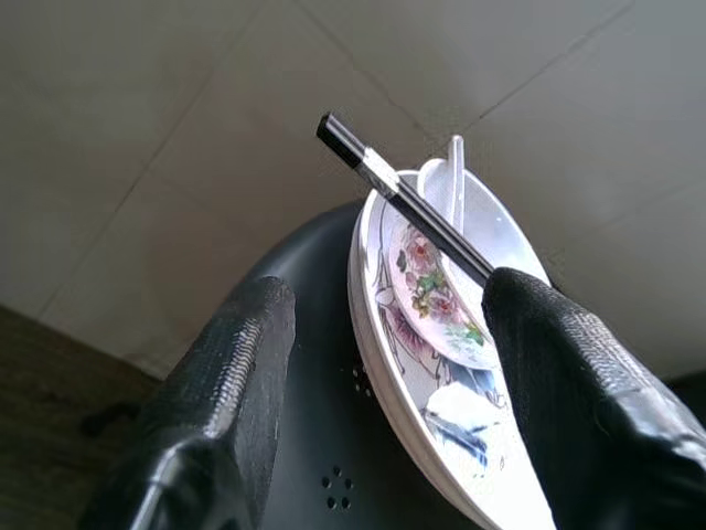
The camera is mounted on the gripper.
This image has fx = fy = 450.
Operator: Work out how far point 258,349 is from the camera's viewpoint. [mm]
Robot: 70 mm.
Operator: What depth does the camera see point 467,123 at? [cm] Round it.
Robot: 40 cm.
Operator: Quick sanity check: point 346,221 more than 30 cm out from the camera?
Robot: No.
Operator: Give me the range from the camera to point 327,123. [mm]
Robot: 186 mm.
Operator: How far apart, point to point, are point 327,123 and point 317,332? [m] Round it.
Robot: 0.09 m.
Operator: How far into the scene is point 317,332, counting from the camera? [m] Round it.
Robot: 0.20 m.
